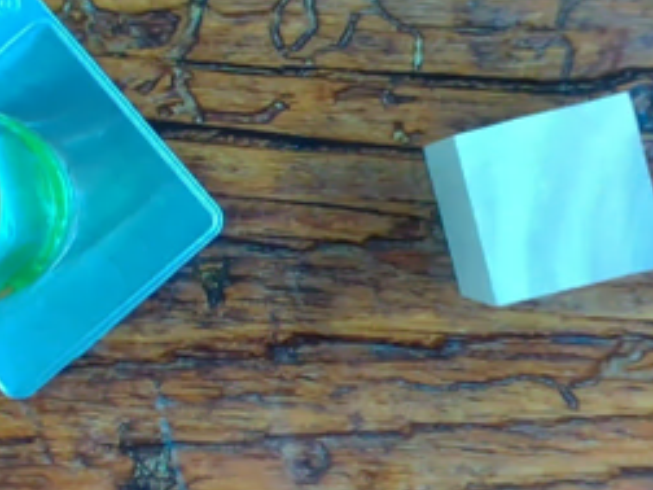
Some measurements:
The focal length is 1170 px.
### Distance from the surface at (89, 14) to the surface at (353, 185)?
11.8 centimeters

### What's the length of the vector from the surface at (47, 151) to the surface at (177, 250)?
6.3 centimeters

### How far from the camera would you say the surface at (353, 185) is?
44.4 centimeters

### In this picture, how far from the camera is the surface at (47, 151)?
39.3 centimeters

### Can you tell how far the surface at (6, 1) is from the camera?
41.8 centimeters

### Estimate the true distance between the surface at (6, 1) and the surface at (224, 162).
9.9 centimeters

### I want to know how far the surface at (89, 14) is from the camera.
43.3 centimeters

